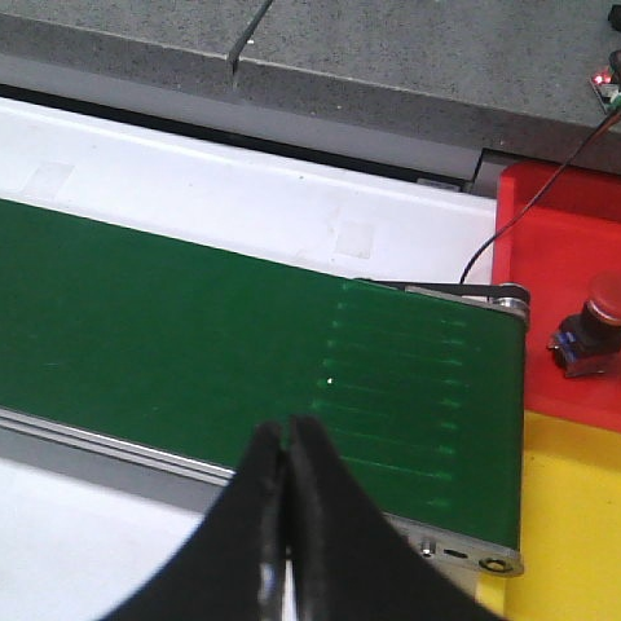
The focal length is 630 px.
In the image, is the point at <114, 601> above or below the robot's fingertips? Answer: The point at <114, 601> appears below the robot's fingertips in the image.
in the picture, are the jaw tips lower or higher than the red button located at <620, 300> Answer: In the picture, the jaw tips appear lower than the red button located at <620, 300>.
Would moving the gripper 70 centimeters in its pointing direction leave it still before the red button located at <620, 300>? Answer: No
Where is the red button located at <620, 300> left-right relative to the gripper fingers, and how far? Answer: Probably 21.0 centimeters to the right.
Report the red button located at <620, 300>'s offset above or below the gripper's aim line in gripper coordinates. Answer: Shift 7.2 centimeters down.
